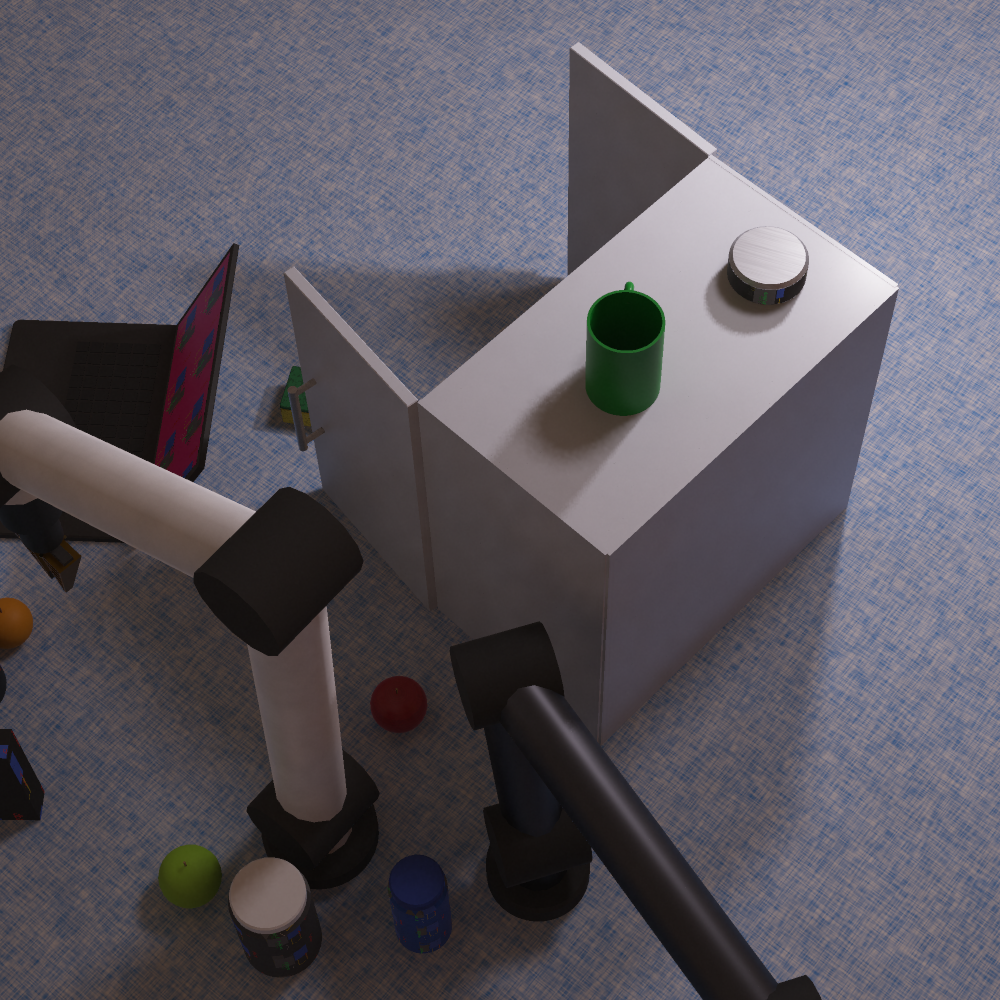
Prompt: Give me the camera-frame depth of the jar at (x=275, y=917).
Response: That's 2.15 metres.

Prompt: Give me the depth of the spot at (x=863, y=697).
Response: That's 2.43 metres.

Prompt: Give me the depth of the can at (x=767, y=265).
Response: That's 2.16 metres.

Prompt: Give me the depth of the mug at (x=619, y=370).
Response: That's 2.04 metres.

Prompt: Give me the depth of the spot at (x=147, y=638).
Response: That's 2.49 metres.

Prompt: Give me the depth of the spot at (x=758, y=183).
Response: That's 2.84 metres.

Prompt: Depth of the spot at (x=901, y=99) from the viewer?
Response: Depth: 2.92 metres.

